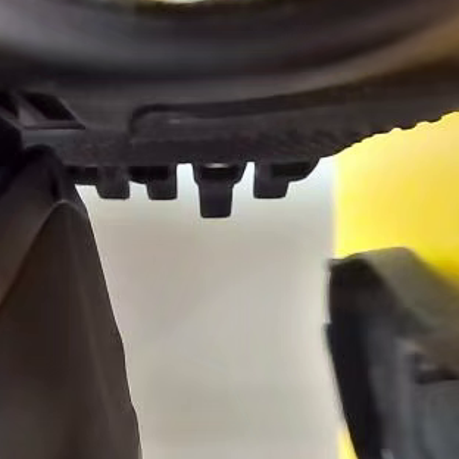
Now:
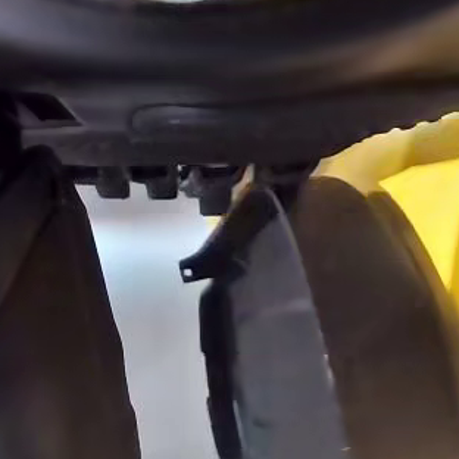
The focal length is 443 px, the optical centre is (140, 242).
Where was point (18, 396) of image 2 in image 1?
on the gripper
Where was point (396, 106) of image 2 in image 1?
on the gripper
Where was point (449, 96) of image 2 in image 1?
on the gripper
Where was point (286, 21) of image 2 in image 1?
on the gripper
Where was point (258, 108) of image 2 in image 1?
on the gripper
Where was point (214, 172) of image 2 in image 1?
on the gripper
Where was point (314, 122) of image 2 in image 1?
on the gripper
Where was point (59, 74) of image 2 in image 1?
on the gripper
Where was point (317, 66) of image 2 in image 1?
on the gripper
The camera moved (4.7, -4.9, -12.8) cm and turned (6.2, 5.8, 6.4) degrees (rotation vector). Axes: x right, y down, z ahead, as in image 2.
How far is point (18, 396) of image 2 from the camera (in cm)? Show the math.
Same point in image 1: it moves with the camera, so can't triangulate
Estimated depth ≈ 5.7 cm
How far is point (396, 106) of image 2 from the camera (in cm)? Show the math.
Same point in image 1: it moves with the camera, so can't triangulate
Estimated depth ≈ 6.5 cm
